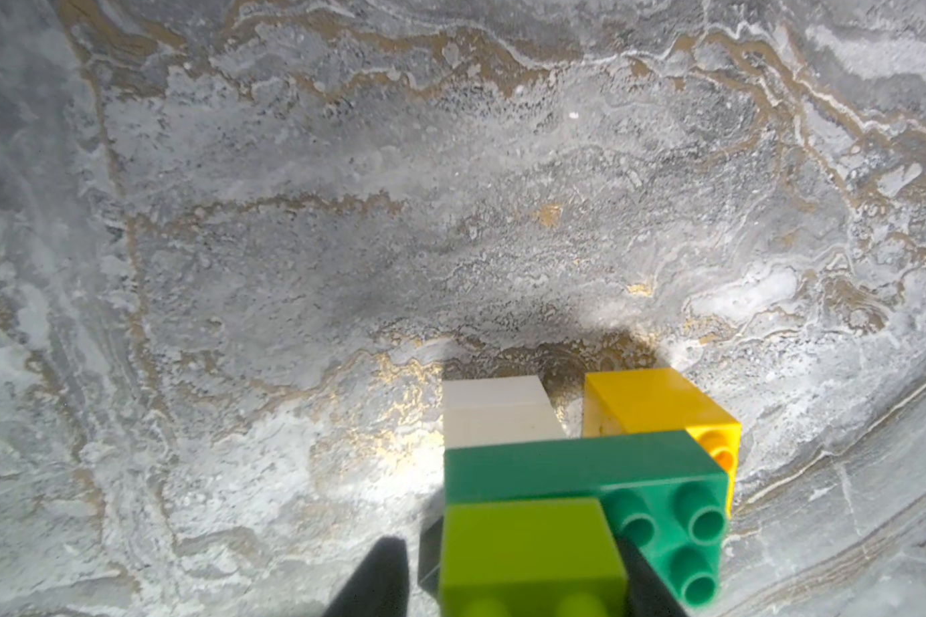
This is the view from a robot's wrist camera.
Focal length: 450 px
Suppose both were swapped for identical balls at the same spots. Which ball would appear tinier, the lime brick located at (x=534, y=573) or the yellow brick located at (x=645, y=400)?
The yellow brick.
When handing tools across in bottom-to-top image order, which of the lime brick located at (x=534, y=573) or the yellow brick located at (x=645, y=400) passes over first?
The lime brick.
